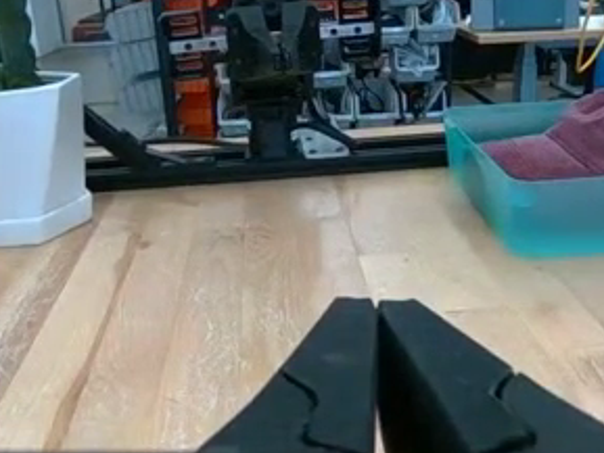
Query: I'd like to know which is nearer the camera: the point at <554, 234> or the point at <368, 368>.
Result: The point at <368, 368>.
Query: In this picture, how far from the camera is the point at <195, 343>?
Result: Roughly 17.7 inches.
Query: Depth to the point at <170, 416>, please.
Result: Roughly 15.1 inches.
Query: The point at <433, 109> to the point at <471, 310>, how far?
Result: Roughly 75.9 inches.
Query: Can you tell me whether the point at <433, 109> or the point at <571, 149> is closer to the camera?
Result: The point at <571, 149>.
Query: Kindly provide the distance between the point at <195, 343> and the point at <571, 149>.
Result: Roughly 13.3 inches.
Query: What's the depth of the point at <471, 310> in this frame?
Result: Roughly 18.5 inches.
